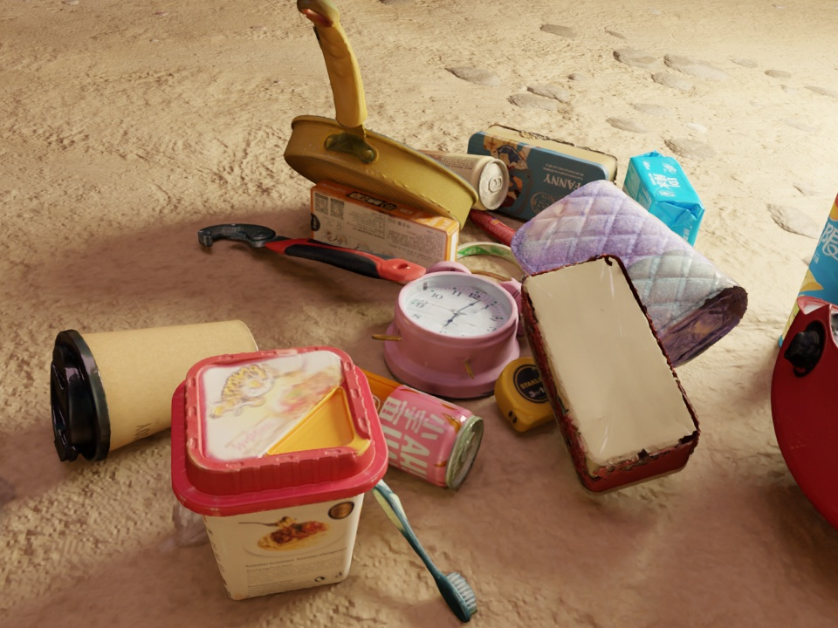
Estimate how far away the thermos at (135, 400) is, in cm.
57.9
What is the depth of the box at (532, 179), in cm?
90.5
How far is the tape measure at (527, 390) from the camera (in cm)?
63.8
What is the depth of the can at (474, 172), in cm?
89.3
